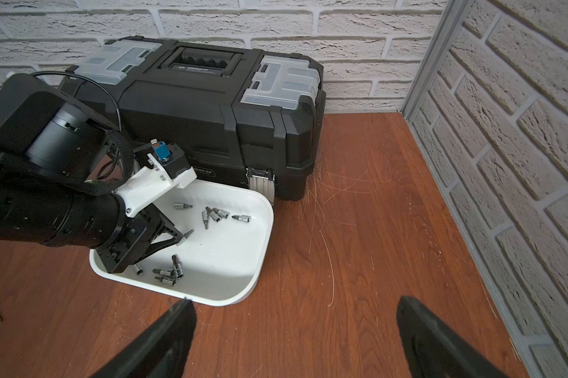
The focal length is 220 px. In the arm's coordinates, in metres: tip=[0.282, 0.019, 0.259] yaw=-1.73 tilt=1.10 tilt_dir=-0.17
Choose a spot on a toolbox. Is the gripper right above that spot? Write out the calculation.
Toolbox: at (234, 103)
Spot straight below the gripper: (293, 344)
Offset right in the picture ≈ -0.089 m
Offset up in the picture ≈ 0.249 m
Picture right, in the arm's axes = (cos(yaw), sin(yaw)) = (cos(-1.73), sin(-1.73)) = (-0.159, -0.987)
Picture up, in the arm's axes = (-sin(yaw), cos(yaw)) = (0.987, -0.159)
Move = offset right × picture right + offset up × picture up = -0.089 × (-0.159, -0.987) + 0.249 × (0.987, -0.159) = (0.260, 0.048) m
New position = tip + move = (0.282, 0.019) + (0.260, 0.048) = (0.542, 0.067) m
Length of the move = √(0.260² + 0.048²) = 0.264 m
Lined up (within 0.02 m)? 0.264 ≥ 0.02, so no
